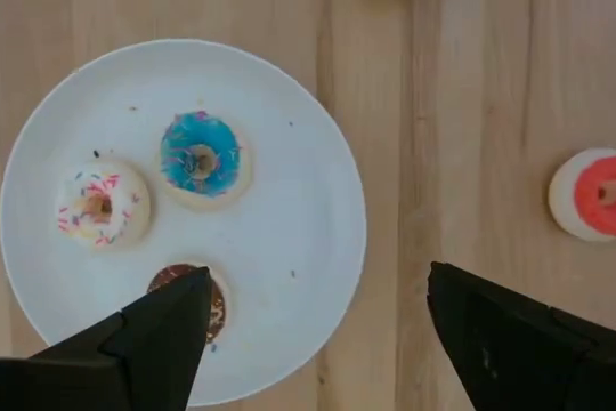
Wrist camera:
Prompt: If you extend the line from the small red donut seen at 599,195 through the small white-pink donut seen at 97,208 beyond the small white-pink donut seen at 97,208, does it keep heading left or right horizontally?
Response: left

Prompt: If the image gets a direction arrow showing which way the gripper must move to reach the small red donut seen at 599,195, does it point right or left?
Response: right

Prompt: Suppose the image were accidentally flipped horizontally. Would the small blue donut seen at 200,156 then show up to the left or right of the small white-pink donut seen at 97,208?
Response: left

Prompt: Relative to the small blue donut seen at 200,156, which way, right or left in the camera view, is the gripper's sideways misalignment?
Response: right

